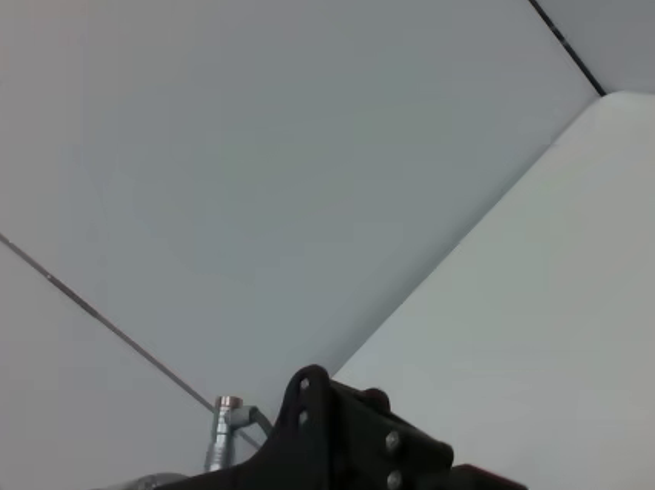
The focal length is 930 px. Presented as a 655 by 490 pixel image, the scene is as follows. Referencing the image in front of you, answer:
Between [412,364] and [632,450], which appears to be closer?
[632,450]

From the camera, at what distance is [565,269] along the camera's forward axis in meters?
0.614

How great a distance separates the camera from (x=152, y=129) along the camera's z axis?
2.151 feet

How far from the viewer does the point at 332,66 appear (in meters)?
0.682

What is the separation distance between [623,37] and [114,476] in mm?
498

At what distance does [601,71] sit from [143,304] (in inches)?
15.57

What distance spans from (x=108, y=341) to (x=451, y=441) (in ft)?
0.871

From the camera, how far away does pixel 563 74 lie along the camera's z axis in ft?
2.427

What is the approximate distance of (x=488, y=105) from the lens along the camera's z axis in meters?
0.728

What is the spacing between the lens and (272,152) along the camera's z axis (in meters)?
0.686

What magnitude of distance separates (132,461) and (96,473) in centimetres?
2.8

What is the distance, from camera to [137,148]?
65.6 cm

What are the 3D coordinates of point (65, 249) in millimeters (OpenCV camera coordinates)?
(-183, 3, 661)

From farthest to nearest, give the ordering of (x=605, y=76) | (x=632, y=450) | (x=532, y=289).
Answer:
(x=605, y=76), (x=532, y=289), (x=632, y=450)

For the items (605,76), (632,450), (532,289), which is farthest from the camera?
(605,76)

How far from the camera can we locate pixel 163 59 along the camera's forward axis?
644 mm

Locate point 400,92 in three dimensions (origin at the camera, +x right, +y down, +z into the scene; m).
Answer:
(0.056, -0.116, 0.703)

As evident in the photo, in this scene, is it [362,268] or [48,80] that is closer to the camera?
[48,80]

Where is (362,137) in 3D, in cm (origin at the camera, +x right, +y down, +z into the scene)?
(2.6, -8.2, 70.4)

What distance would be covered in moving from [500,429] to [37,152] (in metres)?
0.354

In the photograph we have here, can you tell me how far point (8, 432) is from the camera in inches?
27.06

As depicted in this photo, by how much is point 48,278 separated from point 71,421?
0.370 ft
